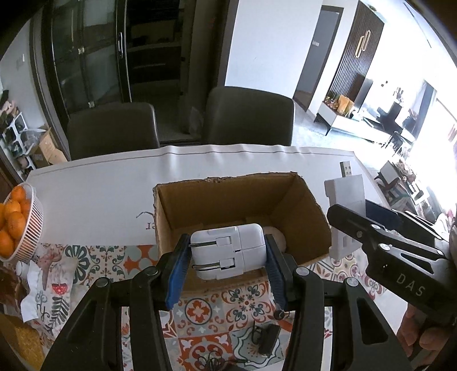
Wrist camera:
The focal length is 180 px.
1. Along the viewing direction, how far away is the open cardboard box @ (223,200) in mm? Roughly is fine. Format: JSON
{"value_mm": 291}
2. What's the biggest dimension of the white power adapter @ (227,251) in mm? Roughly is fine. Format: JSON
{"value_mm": 45}
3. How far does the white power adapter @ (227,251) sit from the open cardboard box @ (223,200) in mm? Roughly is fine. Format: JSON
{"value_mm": 195}
